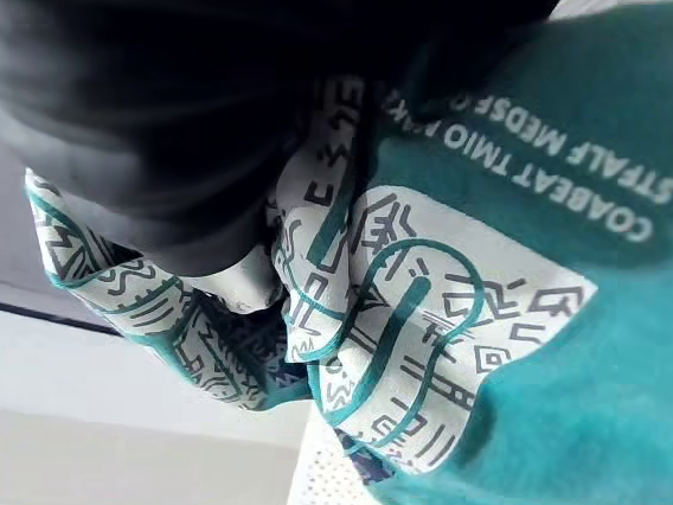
I'm checking: point x=193, y=313 further than 200 mm from the camera? (yes/no)
=> no
Work out whether point x=382, y=346 or point x=300, y=392 is the more distant one.
=> point x=300, y=392
How far away does point x=502, y=267 sit from the point where this was shot? I need it in mm.
=> ~61 mm
